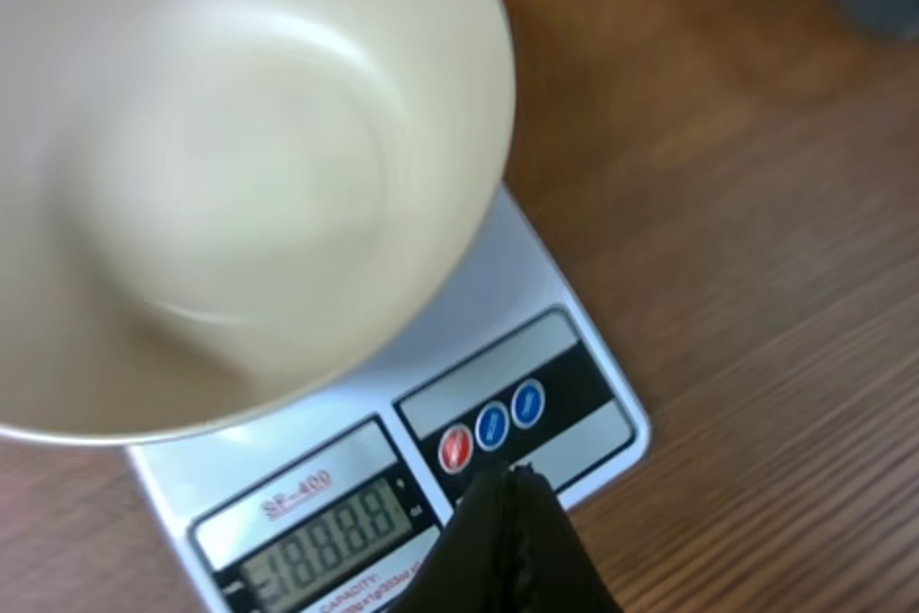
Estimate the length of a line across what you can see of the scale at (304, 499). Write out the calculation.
Real size ~ 15.3 cm
Opposite edges: (189, 575), (587, 316)
Size in pixels = sqrt((587 - 189)**2 + (575 - 316)**2) = 475 px
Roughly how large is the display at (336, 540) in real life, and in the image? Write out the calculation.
Real size ~ 5.1 cm
Opposite edges: (257, 594), (398, 500)
Size in pixels = sqrt((398 - 257)**2 + (594 - 500)**2) = 169 px
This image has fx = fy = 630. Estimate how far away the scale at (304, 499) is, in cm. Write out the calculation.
Distance = focal length * real size / size in pixels = 630 * 15.3 / 475 = 20.3 cm
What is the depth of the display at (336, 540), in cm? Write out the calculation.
Distance = focal length * real size / size in pixels = 630 * 5.1 / 169 = 19.0 cm
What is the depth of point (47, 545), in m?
0.21
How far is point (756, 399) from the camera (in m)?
0.25
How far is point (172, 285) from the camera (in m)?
0.20
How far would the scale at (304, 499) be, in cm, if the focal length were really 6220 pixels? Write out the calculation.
Distance = focal length * real size / size in pixels = 6220 * 15.3 / 475 = 200.3 cm
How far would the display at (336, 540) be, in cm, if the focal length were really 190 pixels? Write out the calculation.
Distance = focal length * real size / size in pixels = 190 * 5.1 / 169 = 5.7 cm
